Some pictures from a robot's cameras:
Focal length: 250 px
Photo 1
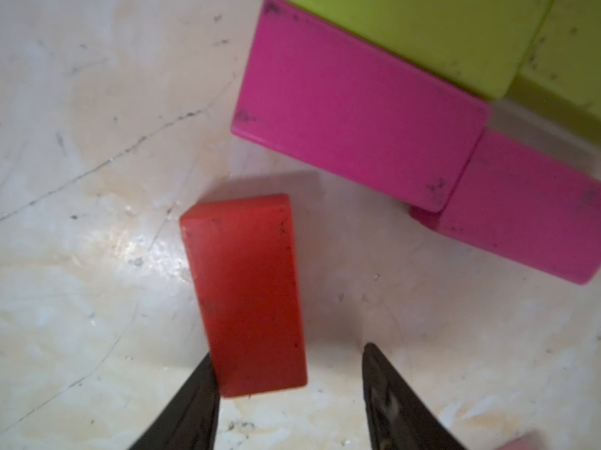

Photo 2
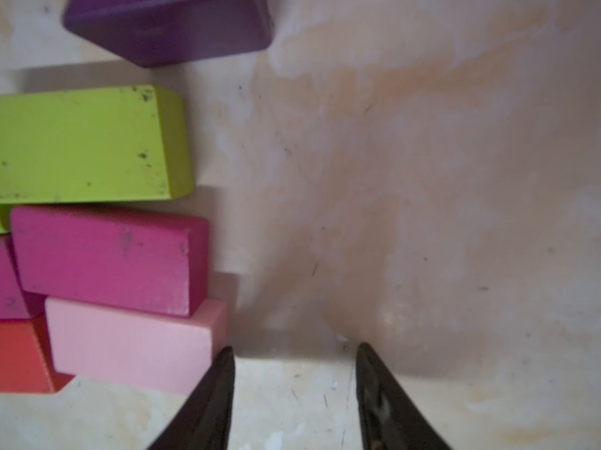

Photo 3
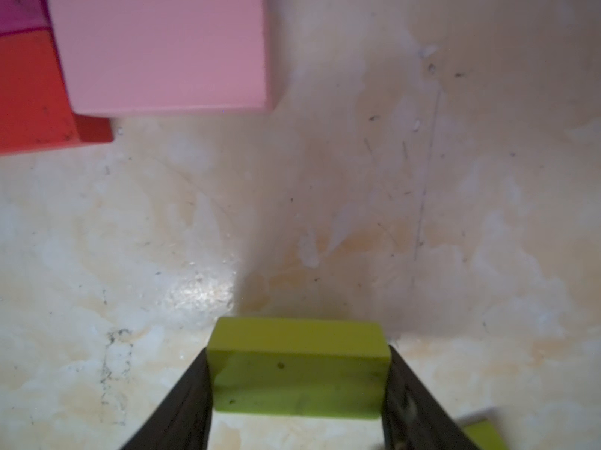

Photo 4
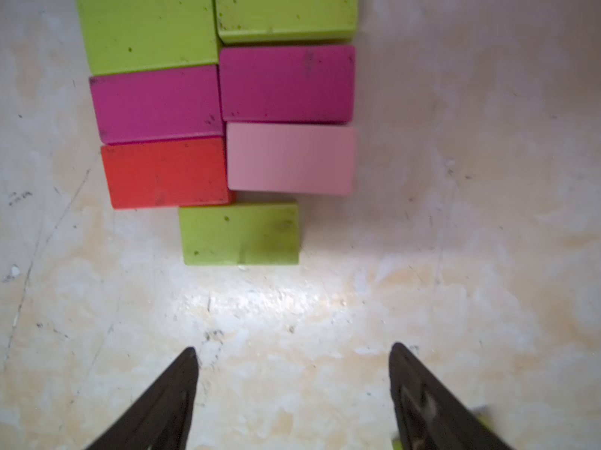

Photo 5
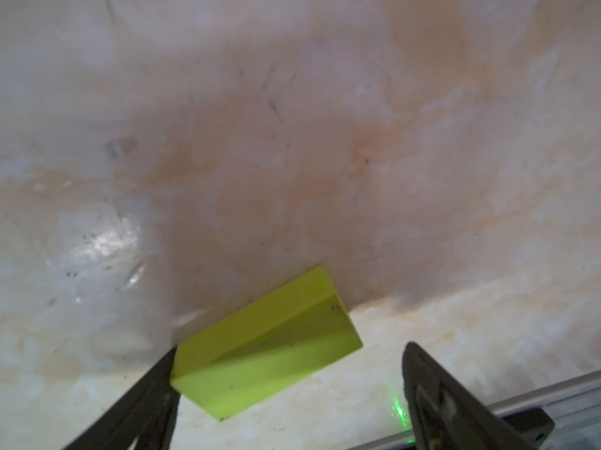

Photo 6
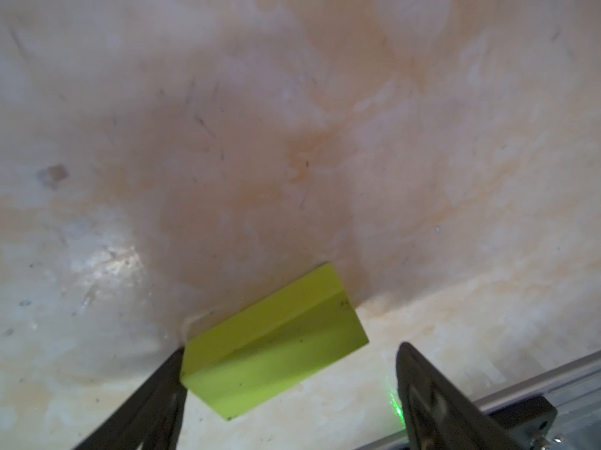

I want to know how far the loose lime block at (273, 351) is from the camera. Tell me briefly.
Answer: Roughly 8.8 cm from the viewpoint.
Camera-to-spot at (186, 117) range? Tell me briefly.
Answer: The camera is 6.4 cm from the spot at (186, 117).
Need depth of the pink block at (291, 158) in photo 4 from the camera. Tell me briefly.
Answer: Roughly 12.2 cm from the viewpoint.
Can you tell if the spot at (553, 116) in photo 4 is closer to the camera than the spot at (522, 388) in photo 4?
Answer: Yes
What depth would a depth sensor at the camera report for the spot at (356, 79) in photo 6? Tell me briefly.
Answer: The spot at (356, 79) in photo 6 sits about 7.2 cm away.
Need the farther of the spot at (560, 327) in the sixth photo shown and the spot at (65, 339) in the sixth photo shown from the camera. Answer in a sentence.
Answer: The spot at (560, 327) in the sixth photo shown sits farther back.
